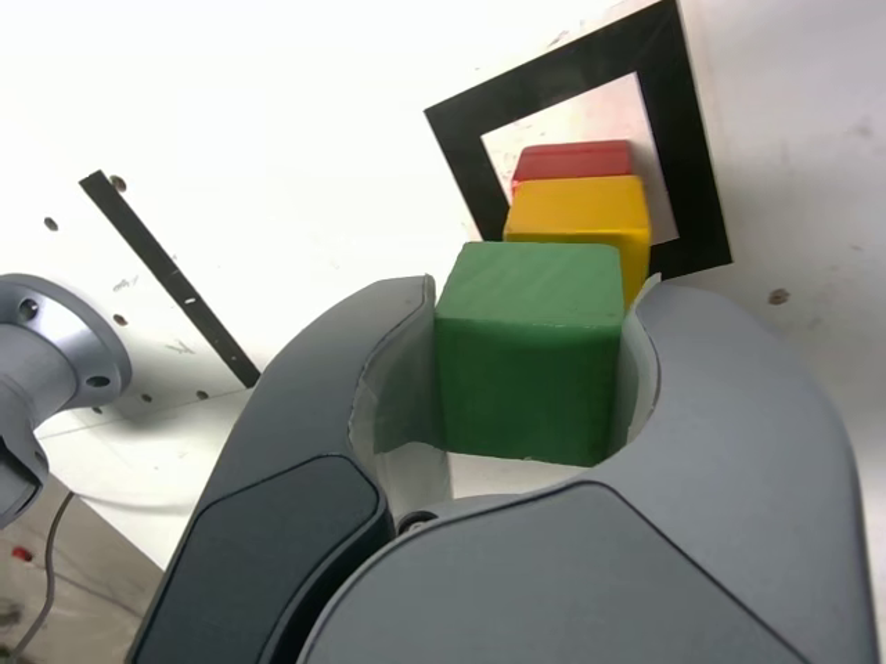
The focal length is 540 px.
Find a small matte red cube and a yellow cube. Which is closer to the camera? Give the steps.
Small matte red cube: at (598, 158), depth ≈ 19.5 cm
Yellow cube: at (601, 210), depth ≈ 15.8 cm
Depths: 15.8 < 19.5
Answer: yellow cube
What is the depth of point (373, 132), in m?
0.230
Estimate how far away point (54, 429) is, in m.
0.437
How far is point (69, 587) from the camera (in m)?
2.633
